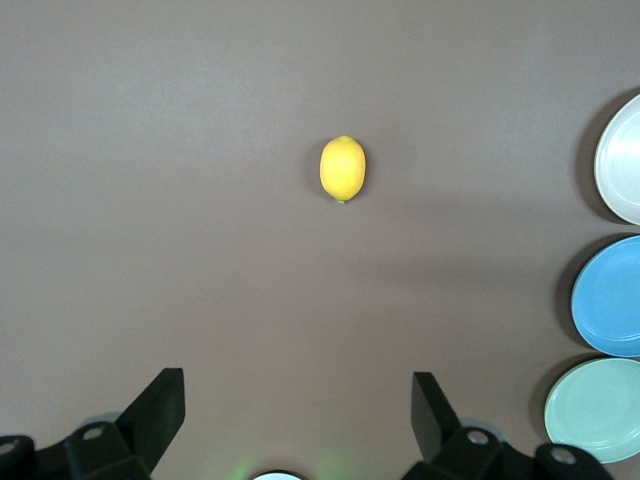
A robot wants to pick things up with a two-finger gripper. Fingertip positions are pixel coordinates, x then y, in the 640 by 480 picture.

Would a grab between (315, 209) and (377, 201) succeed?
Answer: No

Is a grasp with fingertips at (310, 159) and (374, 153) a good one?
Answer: Yes

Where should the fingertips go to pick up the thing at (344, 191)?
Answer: [[313, 171], [370, 167]]

